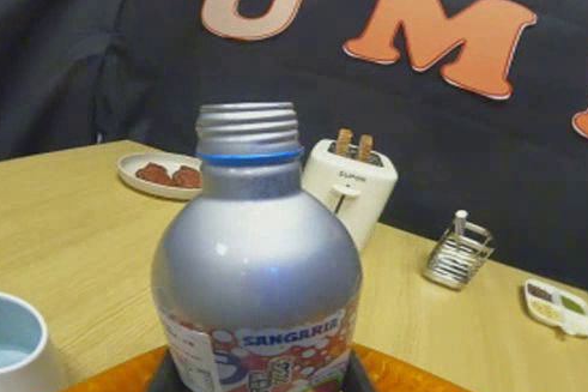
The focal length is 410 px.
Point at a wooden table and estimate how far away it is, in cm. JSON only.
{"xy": [13, 230], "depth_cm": 39.1}
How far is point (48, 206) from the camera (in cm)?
47.6
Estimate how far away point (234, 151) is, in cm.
8.0
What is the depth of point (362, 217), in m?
0.50
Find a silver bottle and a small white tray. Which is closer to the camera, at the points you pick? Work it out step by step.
Silver bottle: at (255, 272), depth ≈ 8.0 cm
Small white tray: at (558, 307), depth ≈ 45.2 cm
Compare the depths: 8.0 < 45.2
Answer: silver bottle
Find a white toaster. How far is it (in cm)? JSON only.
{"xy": [350, 187], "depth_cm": 47.9}
